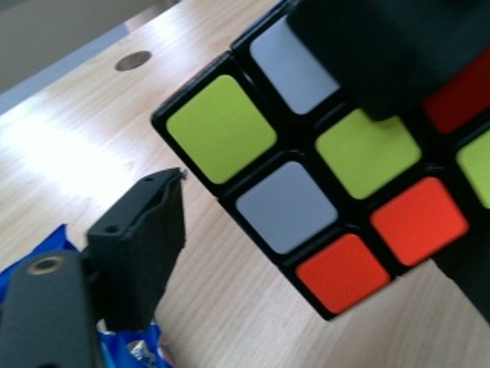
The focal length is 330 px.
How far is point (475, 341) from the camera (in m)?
0.144
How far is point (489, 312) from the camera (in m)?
0.080
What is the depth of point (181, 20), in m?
0.487
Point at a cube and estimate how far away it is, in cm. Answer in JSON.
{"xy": [359, 164], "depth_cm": 8.0}
